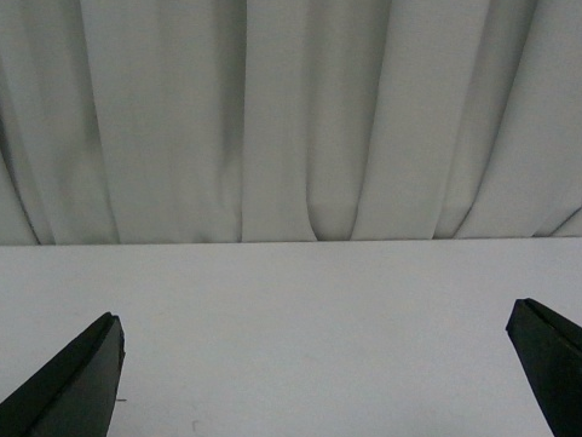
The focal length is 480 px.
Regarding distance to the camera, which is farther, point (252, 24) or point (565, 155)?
point (565, 155)

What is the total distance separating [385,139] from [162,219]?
0.260m

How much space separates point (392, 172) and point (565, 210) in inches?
8.82

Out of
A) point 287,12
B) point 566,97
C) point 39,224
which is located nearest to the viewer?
point 287,12

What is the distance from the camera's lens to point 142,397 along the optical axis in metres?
0.387

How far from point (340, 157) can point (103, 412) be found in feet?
1.437

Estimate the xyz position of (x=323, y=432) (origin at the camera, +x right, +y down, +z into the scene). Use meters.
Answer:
(0.024, 0.161, 0.368)

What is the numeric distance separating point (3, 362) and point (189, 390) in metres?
0.175

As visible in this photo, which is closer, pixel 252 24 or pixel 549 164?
pixel 252 24

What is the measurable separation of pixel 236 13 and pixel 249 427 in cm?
34.3

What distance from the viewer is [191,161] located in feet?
1.619

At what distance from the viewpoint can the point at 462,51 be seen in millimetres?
422

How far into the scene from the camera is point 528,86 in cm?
45.3

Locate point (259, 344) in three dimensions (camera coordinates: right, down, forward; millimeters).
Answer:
(-29, 115, 442)

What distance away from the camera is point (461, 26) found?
0.409 m

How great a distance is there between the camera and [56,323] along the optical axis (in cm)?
45.4

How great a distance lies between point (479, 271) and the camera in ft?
1.778

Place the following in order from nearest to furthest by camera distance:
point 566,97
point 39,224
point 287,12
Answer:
point 287,12, point 566,97, point 39,224

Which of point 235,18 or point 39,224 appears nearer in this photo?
point 235,18

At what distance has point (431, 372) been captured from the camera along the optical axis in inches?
16.57

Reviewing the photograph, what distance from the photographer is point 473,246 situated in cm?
58.1

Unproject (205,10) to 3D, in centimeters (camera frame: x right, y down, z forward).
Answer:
(-7.4, -17.8, 40.3)

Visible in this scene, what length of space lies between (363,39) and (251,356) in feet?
0.995
